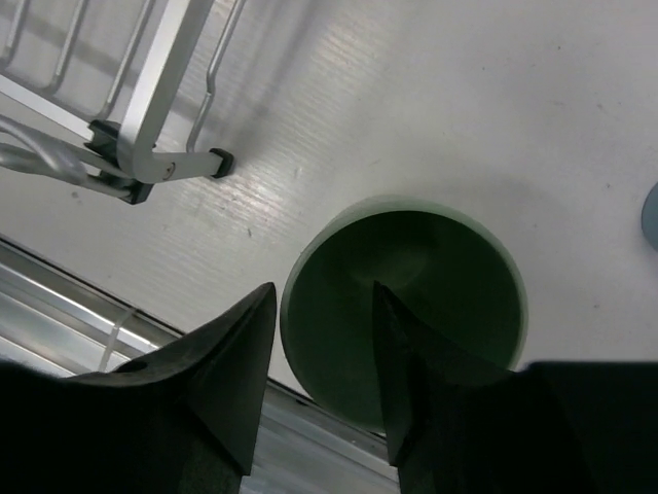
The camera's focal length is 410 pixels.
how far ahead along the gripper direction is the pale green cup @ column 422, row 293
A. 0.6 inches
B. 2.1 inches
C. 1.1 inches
C
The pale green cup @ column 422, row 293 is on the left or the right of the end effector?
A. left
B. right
B
